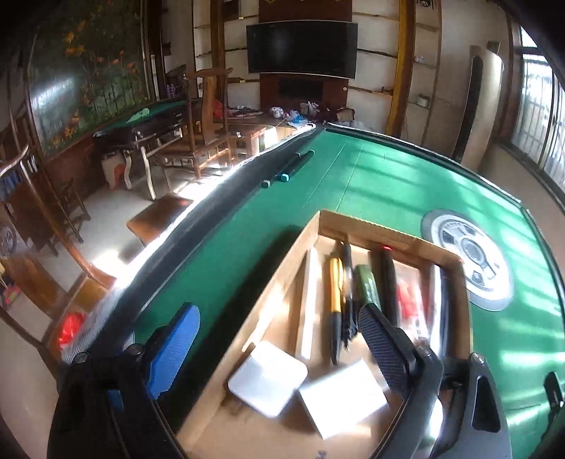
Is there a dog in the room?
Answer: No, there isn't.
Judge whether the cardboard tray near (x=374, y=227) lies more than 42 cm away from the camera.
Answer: no
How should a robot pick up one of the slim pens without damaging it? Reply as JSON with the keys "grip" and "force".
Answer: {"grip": "pinch it across the middle of its barrel", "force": "gentle"}
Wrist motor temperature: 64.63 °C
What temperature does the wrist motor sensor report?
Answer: 64.63 °C
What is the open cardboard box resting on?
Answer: The cardboard box is on a green tabletop.
